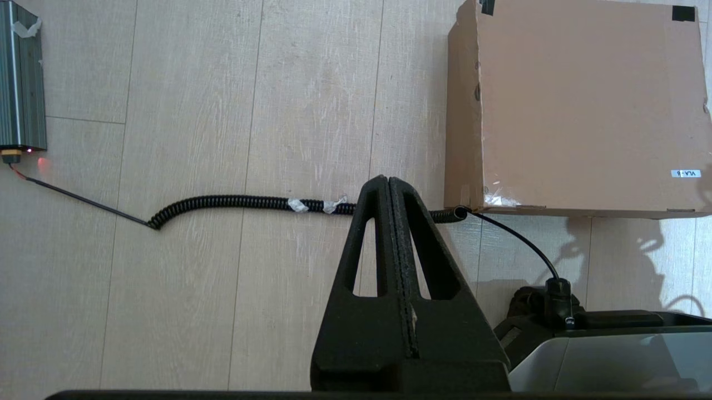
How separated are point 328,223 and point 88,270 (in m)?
0.338

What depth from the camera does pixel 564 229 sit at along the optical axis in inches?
23.03

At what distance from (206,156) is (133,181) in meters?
0.107

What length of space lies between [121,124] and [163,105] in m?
0.063

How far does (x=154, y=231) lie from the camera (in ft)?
1.668

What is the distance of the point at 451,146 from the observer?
53.7 centimetres

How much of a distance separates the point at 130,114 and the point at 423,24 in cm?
45.4

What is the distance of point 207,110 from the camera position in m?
0.517

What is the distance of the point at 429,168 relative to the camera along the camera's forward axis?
0.560 m

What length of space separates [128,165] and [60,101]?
123 millimetres

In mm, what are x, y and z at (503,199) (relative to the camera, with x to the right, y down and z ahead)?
(178, -7, 436)

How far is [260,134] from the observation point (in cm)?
52.7

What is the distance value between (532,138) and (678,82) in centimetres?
22.1

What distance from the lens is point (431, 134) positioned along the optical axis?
0.561m

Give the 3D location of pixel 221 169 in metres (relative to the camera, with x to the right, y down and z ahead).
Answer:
(-0.195, -0.052, 0.519)

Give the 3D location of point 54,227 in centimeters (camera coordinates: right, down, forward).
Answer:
(-41.4, 3.1, 49.0)

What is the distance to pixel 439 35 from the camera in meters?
0.563

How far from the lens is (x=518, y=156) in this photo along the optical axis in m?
0.442
